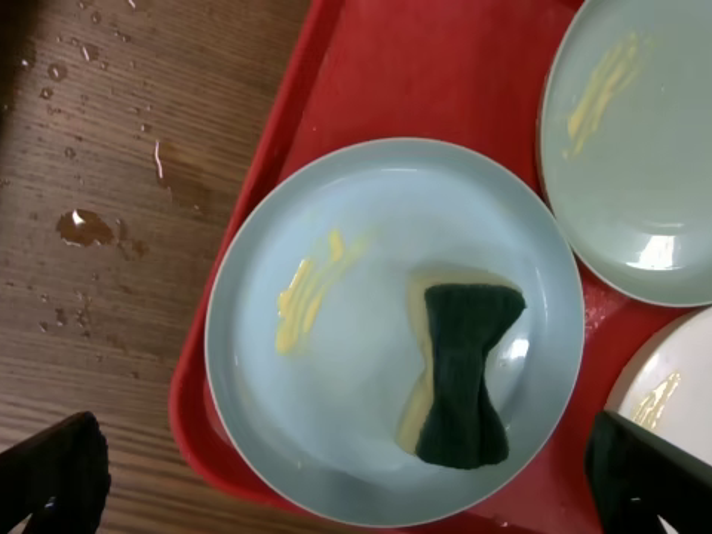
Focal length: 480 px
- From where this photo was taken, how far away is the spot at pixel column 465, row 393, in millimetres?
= 221
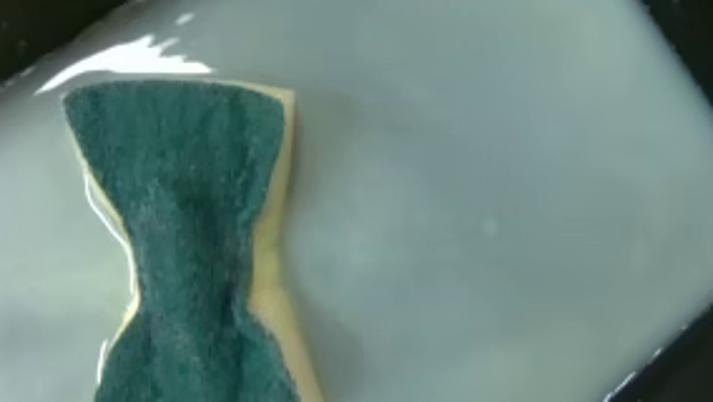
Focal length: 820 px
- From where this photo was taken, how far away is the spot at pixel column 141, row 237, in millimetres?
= 202
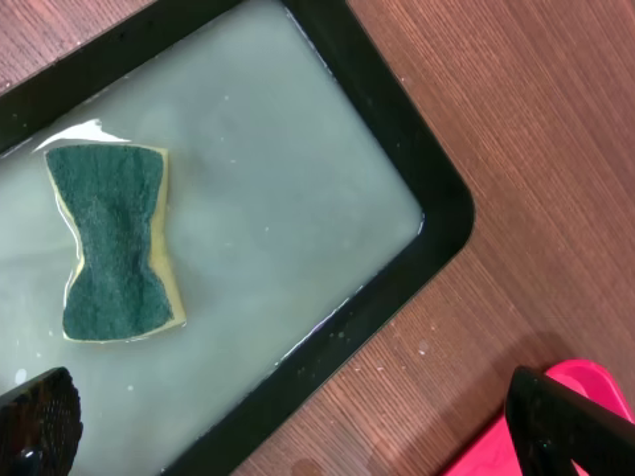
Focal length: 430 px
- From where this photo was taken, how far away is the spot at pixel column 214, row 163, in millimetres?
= 230
